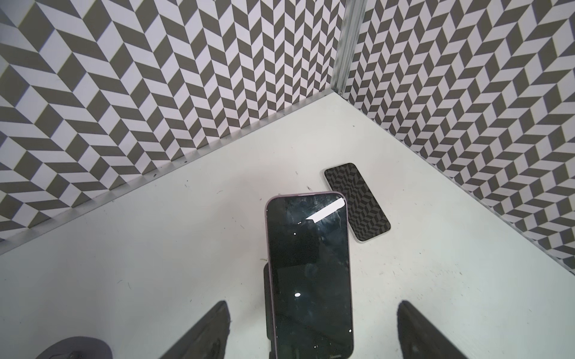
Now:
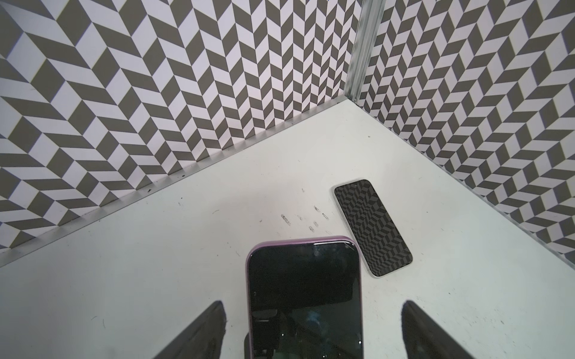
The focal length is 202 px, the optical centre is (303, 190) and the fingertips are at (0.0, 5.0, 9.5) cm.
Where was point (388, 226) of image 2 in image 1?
[366, 197]
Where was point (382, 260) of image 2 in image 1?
[366, 228]
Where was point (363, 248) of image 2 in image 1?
[349, 219]
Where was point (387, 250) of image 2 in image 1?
[369, 219]
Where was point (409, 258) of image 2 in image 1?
[387, 226]
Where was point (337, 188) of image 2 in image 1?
[327, 171]
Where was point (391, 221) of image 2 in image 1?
[368, 191]
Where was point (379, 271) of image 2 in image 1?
[363, 237]
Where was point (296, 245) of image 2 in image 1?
[301, 196]
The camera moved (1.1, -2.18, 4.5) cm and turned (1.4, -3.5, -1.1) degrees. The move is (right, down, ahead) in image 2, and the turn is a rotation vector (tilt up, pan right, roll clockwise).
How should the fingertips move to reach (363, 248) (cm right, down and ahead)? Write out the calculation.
In image 1: (349, 219)
Lens distortion: small, but non-square pixels can throw off triangulation
Estimated depth ≈ 29.8 cm
Right of the camera ≈ 8.8 cm
Down from the camera ≈ 7.9 cm
From the fingertips = (right, down, depth) - fingertips = (8.8, 7.9, 29.8) - (0.0, 5.0, 9.5) = (8.8, 2.9, 20.3) cm
If I closed now, would that point be between the fingertips? no
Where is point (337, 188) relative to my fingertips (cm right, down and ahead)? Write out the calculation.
In image 1: (327, 171)
Lens distortion: small, but non-square pixels can throw off triangulation
Estimated depth ≈ 35.2 cm
Right of the camera = (x - centre x) * depth / focal length = (337 - 303) * 35.2 / 202 = 5.9 cm
Down from the camera = (y - centre y) * depth / focal length = (188 - 190) * 35.2 / 202 = -0.3 cm
From the fingertips = (right, down, depth) - fingertips = (5.9, -0.3, 35.2) - (0.0, 5.0, 9.5) = (5.9, -5.3, 25.7) cm
If I closed now, would that point be between the fingertips? no
